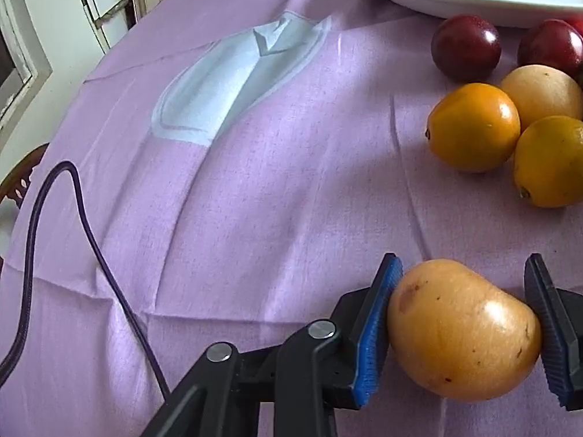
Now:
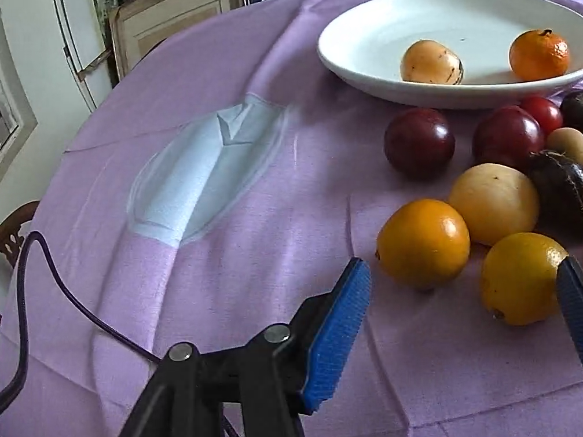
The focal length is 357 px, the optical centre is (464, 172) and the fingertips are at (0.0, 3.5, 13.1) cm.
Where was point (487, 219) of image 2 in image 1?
[538, 110]
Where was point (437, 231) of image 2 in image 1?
[491, 108]
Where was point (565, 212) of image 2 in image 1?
out of view
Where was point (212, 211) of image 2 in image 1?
[248, 111]
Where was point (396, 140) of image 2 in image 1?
[444, 43]
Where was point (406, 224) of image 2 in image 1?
[458, 103]
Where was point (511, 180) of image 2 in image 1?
[560, 78]
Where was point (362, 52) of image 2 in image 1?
out of view
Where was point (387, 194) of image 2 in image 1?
[432, 94]
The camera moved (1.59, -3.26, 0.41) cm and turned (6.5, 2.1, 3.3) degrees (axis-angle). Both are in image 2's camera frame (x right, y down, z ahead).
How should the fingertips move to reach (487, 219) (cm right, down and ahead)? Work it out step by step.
In image 1: (538, 110)
Lens distortion: small
Without the rotation = (538, 110) rotated by (-6.5, -2.1, -3.3) degrees = (521, 148)
Parallax in y = 148 − 219 = -71 px
Pixels from centre = 148 − 172 = -24 px
Depth = (focal length × move down − pixels from centre × move ahead) ÷ parallax = (357 × (-3.26) − (-24) × 0.41) ÷ (-71) = (-1163.82 − (-9.84)) ÷ (-71) = -1153.98 ÷ (-71) = 16.3 cm
Right of the camera = (x − centre x) × depth ÷ focal length = (487 − 464) × 16.3 ÷ 357 = 1.1 cm
Down from the camera = (y − centre y) × depth ÷ focal length = (219 − 172) × 16.3 ÷ 357 = 2.1 cm
Offset = (right, down, depth) − fingertips = (1.1, 2.1, 16.3) − (0.0, 3.5, 13.1) = (1.1, -1.4, 3.2) cm
If I closed now, would that point be between the fingertips? no
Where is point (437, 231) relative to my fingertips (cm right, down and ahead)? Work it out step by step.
In image 1: (491, 108)
Lens distortion: small
Without the rotation = (491, 108) rotated by (-6.5, -2.1, -3.3) degrees = (475, 148)
Parallax in y = 148 − 231 = -83 px
Pixels from centre = 148 − 172 = -24 px
Depth = (focal length × move down − pixels from centre × move ahead) ÷ parallax = (357 × (-3.26) − (-24) × 0.41) ÷ (-83) = (-1163.82 − (-9.84)) ÷ (-83) = -1153.98 ÷ (-83) = 13.9 cm
Right of the camera = (x − centre x) × depth ÷ focal length = (437 − 464) × 13.9 ÷ 357 = -1.1 cm
Down from the camera = (y − centre y) × depth ÷ focal length = (231 − 172) × 13.9 ÷ 357 = 2.3 cm
Offset = (right, down, depth) − fingertips = (-1.1, 2.3, 13.9) − (0.0, 3.5, 13.1) = (-1.1, -1.2, 0.8) cm
If I closed now, would that point be between the fingertips? maybe
